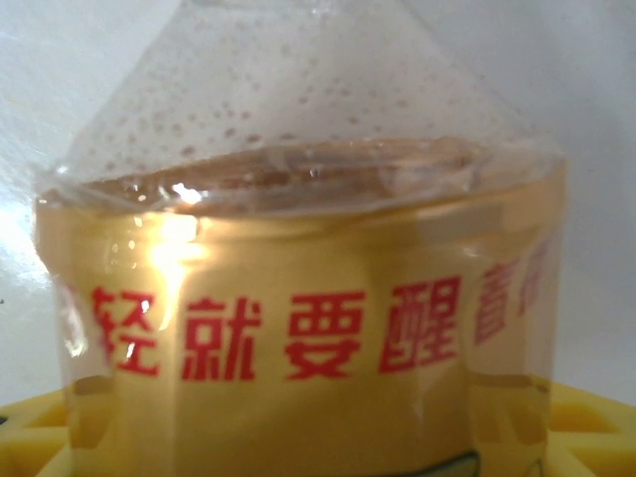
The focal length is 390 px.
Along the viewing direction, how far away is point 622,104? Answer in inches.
3.4
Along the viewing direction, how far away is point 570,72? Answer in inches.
3.3
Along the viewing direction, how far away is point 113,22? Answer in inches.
3.0
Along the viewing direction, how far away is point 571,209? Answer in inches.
3.7
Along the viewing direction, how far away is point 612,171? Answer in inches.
3.6
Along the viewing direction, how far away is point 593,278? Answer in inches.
3.9
